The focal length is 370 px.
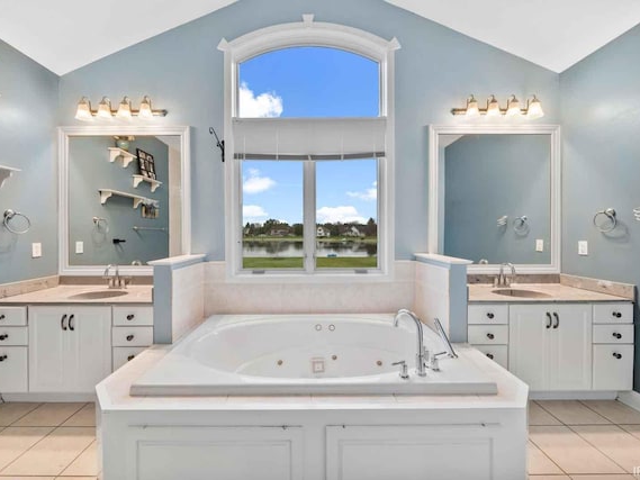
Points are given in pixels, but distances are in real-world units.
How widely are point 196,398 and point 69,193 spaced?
2402mm

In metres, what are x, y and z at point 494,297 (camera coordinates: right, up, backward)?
(1.23, -0.41, -2.63)

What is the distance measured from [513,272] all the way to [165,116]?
10.2 ft

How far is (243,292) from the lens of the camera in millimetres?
2961

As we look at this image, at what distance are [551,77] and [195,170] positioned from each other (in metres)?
3.07

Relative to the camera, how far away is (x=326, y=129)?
9.69 feet

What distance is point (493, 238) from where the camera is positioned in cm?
318

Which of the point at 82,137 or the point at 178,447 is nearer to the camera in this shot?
the point at 178,447

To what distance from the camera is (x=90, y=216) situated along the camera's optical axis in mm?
3029

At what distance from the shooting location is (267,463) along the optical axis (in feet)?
4.79

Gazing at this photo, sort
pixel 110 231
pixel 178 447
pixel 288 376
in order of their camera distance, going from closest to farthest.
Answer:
1. pixel 178 447
2. pixel 288 376
3. pixel 110 231

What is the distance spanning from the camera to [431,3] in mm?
2858

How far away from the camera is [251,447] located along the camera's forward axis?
4.79 ft

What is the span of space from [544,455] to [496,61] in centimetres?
285

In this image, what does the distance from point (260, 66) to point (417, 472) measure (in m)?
3.03

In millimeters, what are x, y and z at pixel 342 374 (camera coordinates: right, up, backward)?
(157, -959, -2608)

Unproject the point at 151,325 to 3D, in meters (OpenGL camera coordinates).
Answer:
(-1.18, -0.60, -2.52)

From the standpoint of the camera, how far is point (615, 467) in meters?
1.94

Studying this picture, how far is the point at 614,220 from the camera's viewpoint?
269 centimetres

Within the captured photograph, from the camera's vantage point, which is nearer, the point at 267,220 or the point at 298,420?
the point at 298,420

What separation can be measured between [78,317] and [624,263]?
380 centimetres

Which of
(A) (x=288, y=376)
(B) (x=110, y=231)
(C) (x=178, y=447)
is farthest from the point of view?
(B) (x=110, y=231)
